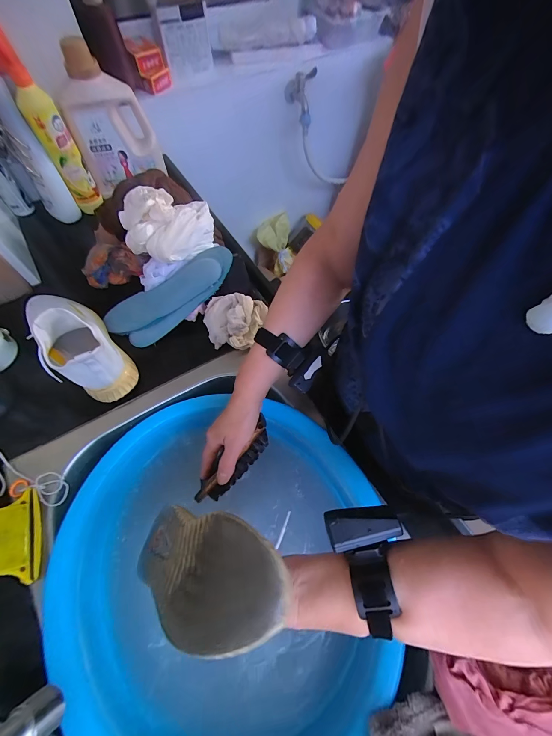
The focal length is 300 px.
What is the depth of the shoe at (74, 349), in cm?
47.6
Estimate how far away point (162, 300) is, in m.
0.532
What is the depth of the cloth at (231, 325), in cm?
53.0
